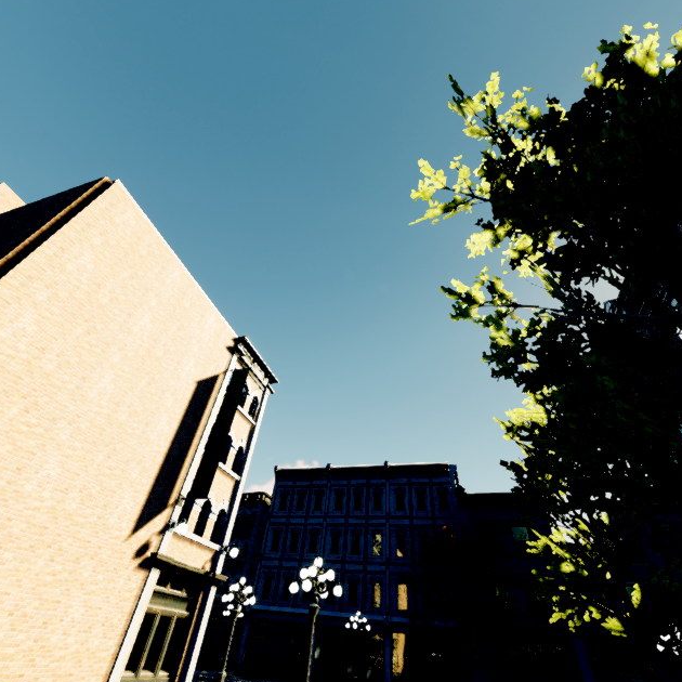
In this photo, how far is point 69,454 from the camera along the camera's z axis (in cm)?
811

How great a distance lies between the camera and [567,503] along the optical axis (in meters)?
4.77

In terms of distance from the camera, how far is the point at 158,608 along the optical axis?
10.0 meters

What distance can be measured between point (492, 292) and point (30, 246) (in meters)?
10.2

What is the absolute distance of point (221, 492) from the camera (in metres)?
13.1

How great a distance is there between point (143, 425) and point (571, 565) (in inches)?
511

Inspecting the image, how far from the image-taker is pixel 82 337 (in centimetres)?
878

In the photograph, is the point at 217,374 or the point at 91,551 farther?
the point at 217,374

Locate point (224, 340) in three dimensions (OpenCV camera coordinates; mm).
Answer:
(-4876, -10, 14483)

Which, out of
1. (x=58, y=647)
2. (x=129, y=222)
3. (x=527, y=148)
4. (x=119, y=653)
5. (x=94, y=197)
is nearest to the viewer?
(x=527, y=148)

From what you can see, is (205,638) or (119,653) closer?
(119,653)

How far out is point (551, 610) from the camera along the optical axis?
65.6ft

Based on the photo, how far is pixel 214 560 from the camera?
1229cm

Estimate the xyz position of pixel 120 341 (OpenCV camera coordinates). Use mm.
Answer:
(-6249, 24, 9799)

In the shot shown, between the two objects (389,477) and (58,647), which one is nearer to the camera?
(58,647)

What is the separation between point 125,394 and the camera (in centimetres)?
970

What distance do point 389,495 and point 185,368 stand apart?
20.9m

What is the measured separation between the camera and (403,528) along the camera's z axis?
25.5m

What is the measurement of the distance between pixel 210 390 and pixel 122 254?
218 inches

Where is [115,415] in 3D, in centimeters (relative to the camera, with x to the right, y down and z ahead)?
(-610, 201, 934)

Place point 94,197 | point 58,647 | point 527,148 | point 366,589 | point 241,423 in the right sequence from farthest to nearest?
point 366,589
point 241,423
point 94,197
point 58,647
point 527,148

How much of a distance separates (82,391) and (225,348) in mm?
6175

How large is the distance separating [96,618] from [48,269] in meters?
8.36
